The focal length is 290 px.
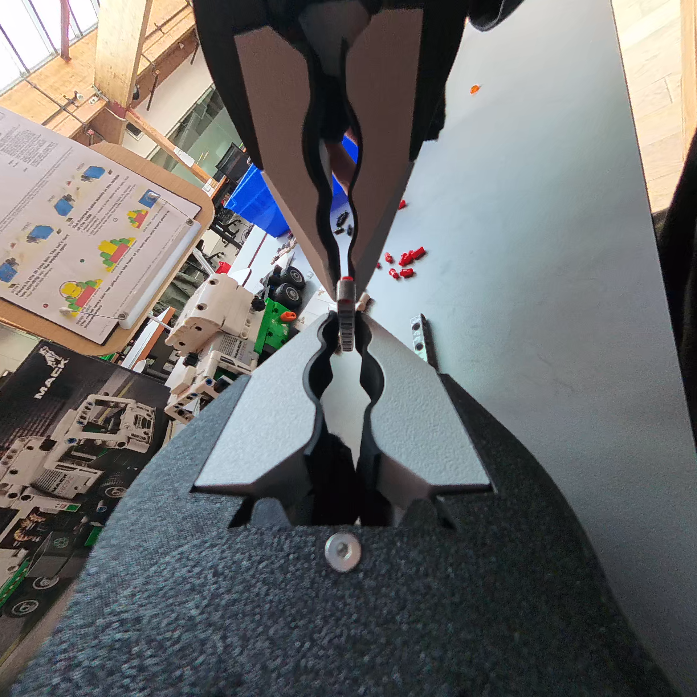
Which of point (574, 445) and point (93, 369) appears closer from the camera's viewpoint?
point (574, 445)

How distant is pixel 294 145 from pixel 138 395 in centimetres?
45.4

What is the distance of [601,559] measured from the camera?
9.1 centimetres

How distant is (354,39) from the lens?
10.8 centimetres

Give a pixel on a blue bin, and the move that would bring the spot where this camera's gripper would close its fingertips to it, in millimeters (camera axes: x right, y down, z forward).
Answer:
(256, 196), offset (-152, -237, 331)

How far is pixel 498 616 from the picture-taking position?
0.140ft

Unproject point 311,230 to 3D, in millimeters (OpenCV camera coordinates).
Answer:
(-16, -51, 127)

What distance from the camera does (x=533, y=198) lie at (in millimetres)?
180

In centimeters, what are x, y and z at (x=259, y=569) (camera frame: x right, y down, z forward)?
(-1.4, 3.6, 4.7)

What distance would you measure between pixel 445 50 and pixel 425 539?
139 millimetres

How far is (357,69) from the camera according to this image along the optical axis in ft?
0.329

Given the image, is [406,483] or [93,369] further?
[93,369]

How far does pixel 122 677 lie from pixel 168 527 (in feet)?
0.070

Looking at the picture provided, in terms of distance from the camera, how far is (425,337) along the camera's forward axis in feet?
0.581

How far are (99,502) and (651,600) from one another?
0.519 meters

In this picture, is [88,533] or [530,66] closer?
[530,66]

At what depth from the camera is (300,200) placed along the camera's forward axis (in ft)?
0.403

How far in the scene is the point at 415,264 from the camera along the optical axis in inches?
9.06
